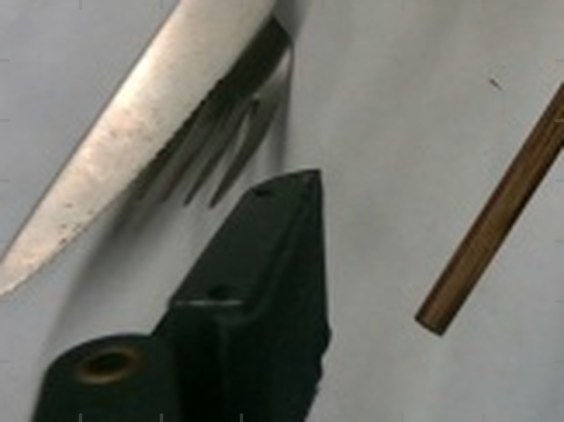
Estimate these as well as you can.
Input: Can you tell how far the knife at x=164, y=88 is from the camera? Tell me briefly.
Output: 17.9 centimetres, roughly.
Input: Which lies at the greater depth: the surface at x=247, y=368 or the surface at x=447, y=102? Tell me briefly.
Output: Farther: the surface at x=447, y=102
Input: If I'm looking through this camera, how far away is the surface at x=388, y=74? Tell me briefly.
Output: Roughly 18.6 centimetres from the viewpoint.
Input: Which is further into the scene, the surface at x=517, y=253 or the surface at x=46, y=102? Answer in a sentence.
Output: That's the surface at x=46, y=102.
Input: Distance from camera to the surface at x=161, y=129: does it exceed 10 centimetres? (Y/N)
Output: Y
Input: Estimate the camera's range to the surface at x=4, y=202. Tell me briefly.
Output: 20.0 centimetres.
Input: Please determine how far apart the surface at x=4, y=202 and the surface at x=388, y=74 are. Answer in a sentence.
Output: They're about 9.9 centimetres apart.
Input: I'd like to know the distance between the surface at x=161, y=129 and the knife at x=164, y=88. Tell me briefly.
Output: About 1.0 centimetres, straight-line.
